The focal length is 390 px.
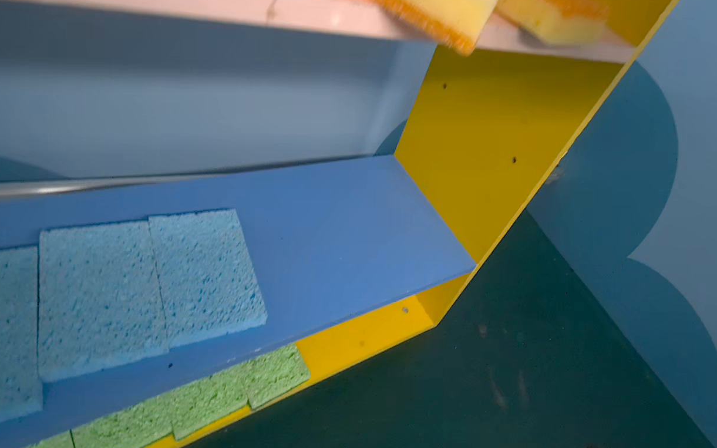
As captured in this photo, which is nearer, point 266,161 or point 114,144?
point 114,144

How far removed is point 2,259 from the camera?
313 millimetres

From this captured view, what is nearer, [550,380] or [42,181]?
[42,181]

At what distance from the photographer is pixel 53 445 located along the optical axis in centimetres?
35.2

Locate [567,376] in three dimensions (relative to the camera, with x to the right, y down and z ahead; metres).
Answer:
(0.332, 0.225, 0.586)

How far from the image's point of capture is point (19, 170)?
456 mm

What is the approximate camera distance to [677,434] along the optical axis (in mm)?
578

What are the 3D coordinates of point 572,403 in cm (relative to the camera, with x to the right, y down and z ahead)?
(32.5, 25.3, 55.6)

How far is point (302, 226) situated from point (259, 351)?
13.6 cm

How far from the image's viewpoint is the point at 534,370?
1.882ft

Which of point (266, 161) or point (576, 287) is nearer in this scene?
point (266, 161)

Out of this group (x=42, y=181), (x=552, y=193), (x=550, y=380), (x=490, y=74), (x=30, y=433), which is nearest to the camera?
(x=30, y=433)

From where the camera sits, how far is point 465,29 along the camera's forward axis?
0.16m

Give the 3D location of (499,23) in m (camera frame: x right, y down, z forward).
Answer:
(0.078, -0.101, 0.212)

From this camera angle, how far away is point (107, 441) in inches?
14.30

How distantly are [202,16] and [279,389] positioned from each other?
376mm

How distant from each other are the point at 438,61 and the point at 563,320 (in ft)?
1.55

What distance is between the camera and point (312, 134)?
571 mm

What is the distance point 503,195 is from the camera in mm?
426

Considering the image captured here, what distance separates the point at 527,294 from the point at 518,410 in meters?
0.21

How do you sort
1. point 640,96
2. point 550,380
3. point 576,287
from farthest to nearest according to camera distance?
point 576,287 → point 640,96 → point 550,380

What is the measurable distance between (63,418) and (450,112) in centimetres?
43.3

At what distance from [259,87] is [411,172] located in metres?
0.22
